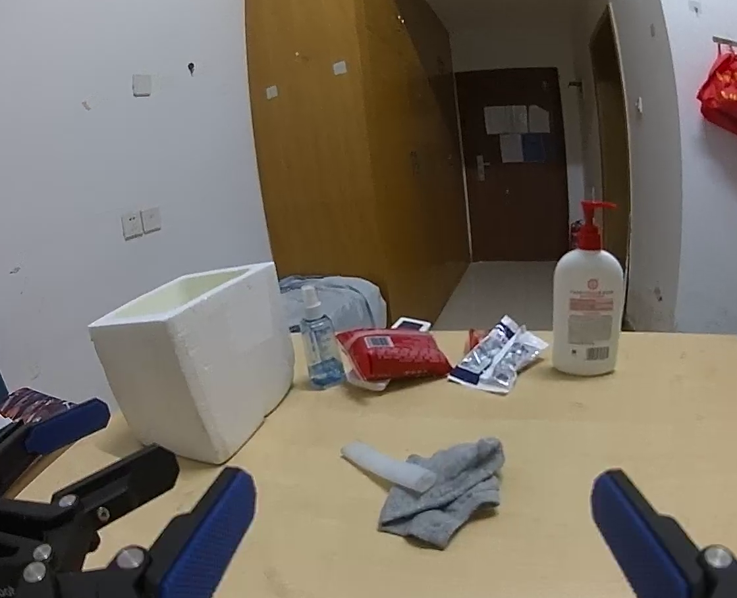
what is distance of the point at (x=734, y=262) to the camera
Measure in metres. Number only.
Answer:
1.11
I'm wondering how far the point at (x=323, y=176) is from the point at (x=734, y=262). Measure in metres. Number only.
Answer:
1.81
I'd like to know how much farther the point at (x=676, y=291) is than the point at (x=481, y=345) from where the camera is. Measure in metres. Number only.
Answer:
0.80
